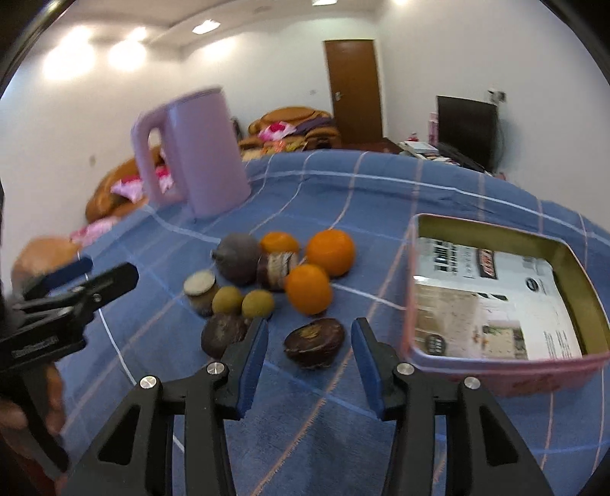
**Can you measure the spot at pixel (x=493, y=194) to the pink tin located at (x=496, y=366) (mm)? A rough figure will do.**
231 mm

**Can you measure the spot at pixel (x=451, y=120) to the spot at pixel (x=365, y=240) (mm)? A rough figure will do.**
1823 mm

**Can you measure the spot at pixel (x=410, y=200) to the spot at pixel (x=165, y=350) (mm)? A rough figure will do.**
317 mm

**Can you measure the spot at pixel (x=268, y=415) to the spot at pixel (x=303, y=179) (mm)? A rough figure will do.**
331 mm

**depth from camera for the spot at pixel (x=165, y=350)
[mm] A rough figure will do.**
171 mm

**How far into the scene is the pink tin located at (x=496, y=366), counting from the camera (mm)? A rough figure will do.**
90 mm

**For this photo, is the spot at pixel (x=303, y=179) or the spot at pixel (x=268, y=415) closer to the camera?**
The spot at pixel (x=268, y=415)

